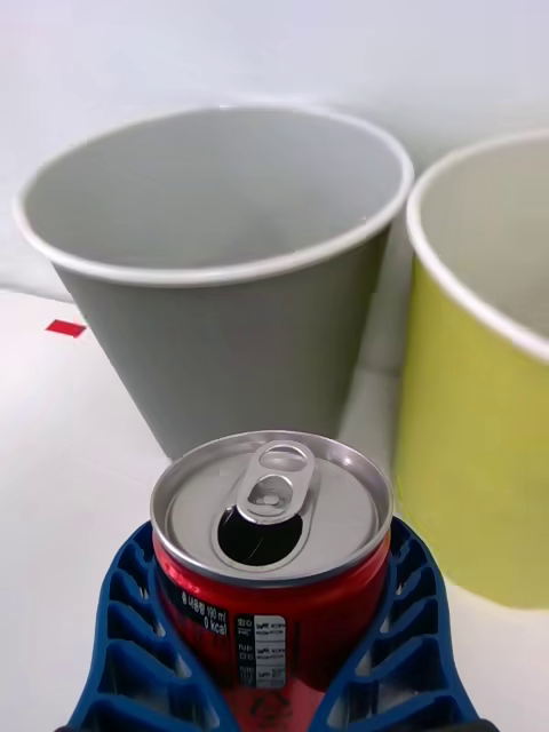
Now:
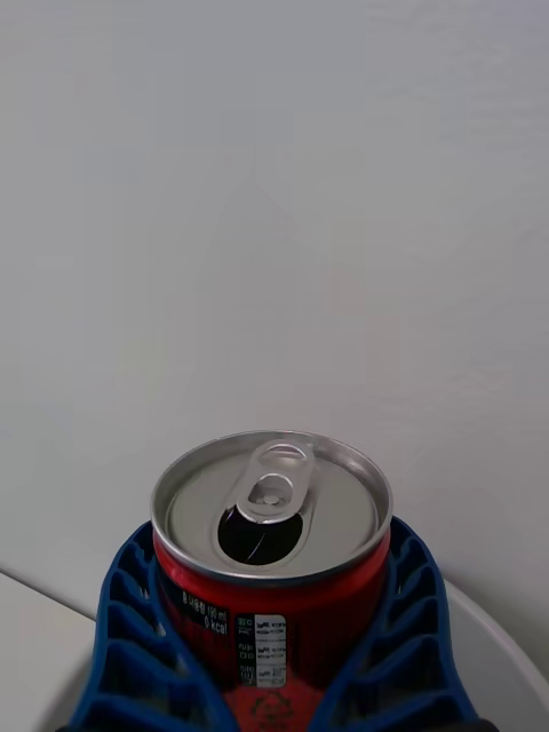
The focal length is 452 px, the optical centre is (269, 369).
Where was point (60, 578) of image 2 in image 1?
[18, 264]
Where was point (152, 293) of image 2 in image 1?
out of view
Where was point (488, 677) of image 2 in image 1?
[356, 157]
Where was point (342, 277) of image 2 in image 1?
out of view
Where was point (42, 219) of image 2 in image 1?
out of view
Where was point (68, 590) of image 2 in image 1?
[27, 277]
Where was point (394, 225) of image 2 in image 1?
out of view
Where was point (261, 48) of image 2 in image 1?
out of view
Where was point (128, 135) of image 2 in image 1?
out of view
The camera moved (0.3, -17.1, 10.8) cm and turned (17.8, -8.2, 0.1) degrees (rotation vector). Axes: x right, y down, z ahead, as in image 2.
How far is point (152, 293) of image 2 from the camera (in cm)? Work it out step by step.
Same point in image 1: out of view, so can't triangulate
Depth by eye ≈ 23.3 cm
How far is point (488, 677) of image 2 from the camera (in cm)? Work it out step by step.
Same point in image 1: (356, 157)
Lens distortion: too large to triangulate
Depth by eye ≈ 18.6 cm
